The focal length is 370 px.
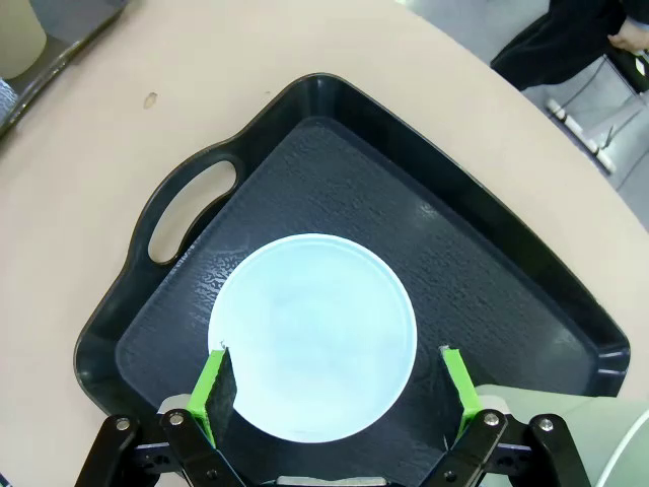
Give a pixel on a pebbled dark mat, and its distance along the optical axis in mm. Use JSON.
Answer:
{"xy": [426, 253], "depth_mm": 265}

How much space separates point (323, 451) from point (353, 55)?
31.8 centimetres

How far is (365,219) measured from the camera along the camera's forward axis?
0.263 metres

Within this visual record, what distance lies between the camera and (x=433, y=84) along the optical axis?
0.297 metres

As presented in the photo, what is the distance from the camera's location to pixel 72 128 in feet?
0.807

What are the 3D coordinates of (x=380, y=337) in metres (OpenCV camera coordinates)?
(0.028, 0.046, 0.195)

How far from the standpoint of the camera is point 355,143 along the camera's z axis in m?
0.273

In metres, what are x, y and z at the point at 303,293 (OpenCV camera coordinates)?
(-0.014, 0.022, 0.195)

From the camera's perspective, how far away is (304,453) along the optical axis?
230 mm

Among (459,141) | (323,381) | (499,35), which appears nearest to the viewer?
(323,381)

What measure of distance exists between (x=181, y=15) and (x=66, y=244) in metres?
0.229

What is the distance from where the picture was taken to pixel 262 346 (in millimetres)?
187

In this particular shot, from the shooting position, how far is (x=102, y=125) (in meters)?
0.250

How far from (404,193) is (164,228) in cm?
17.8

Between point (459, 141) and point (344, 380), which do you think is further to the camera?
point (459, 141)

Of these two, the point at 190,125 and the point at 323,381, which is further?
the point at 190,125

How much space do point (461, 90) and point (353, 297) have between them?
9.00 inches

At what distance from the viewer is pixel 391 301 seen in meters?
0.198
